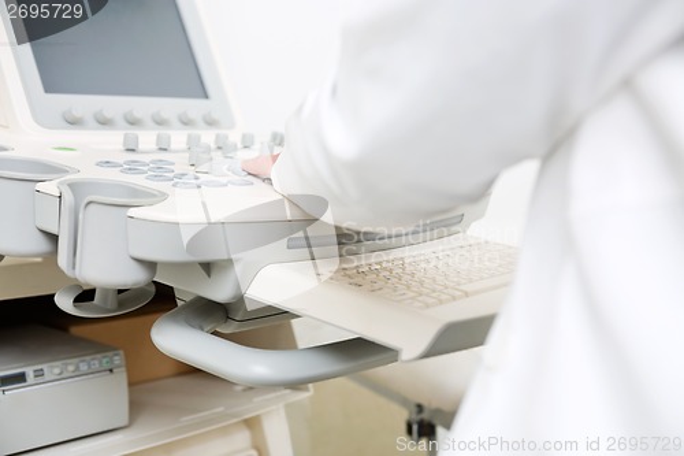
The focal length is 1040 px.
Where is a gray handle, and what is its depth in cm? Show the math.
Location: (256, 360)
Edges: (152, 333), (396, 360)
Size in pixels = √((396 − 152)² + (360 − 333)²) = 245 px
Actual size ≈ 25.4 cm
Distance from the camera = focal length × actual size / size in pixels = 1040 × 25.4 / 245 = 107.8 cm
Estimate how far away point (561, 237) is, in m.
0.88
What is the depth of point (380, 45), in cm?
85.0
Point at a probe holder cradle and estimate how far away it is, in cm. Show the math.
Location: (101, 247)
Edges: (97, 180), (107, 315)
Size in pixels = √((107 − 97)² + (315 − 180)²) = 135 px
Actual size ≈ 14.5 cm
Distance from the camera = focal length × actual size / size in pixels = 1040 × 14.5 / 135 = 111.7 cm
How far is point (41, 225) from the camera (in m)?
1.21
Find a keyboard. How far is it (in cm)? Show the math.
Location: (434, 273)
Edges: (331, 280), (515, 263)
Size in pixels = √((515 − 331)² + (280 − 263)²) = 185 px
Actual size ≈ 19.9 cm
Distance from the camera = focal length × actual size / size in pixels = 1040 × 19.9 / 185 = 111.9 cm
